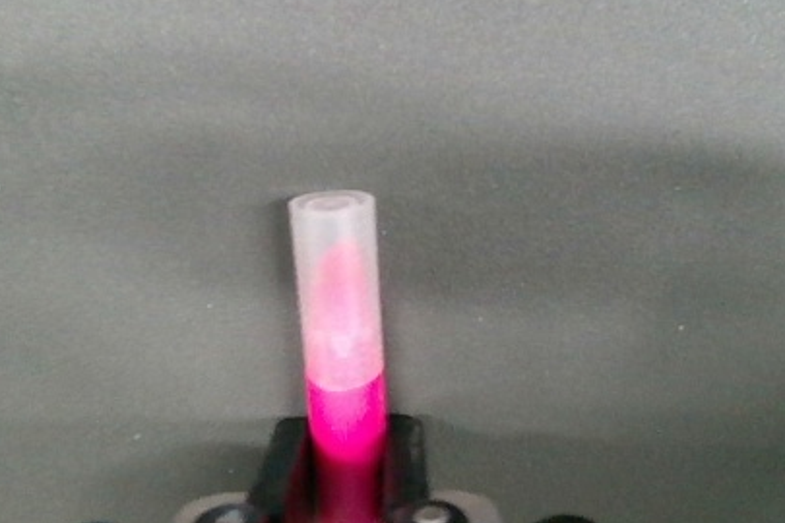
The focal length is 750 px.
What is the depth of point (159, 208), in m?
0.140
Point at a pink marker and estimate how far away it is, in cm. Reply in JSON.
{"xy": [330, 223], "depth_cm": 12.9}
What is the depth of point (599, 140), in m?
0.143
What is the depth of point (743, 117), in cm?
14.3
